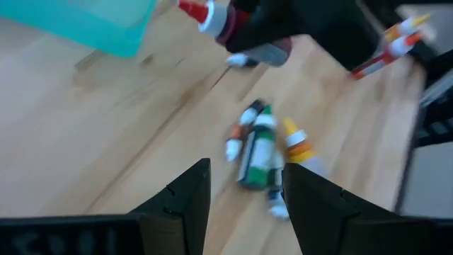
<question>With fingertips that can travel 50 cm in a straight line, would the gripper manage to reach the teal tray at (102, 23)?</question>
<answer>yes</answer>
<question>Is the red bottle at (219, 18) situated farther than 32 cm from the tips of the gripper's fingers, straight-line?</question>
<answer>no</answer>
